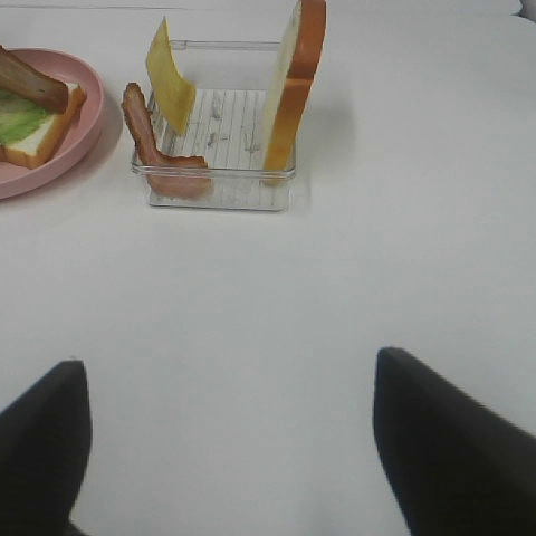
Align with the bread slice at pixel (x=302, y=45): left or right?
right
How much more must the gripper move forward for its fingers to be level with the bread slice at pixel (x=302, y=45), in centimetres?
approximately 32.4 cm
